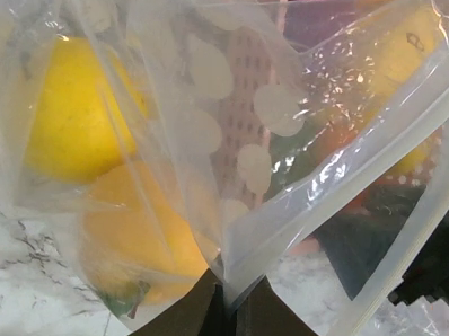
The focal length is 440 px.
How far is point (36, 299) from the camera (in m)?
0.326
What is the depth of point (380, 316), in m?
0.555
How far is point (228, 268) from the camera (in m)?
0.122
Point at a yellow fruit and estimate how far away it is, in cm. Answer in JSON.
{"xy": [76, 144], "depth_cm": 22.1}
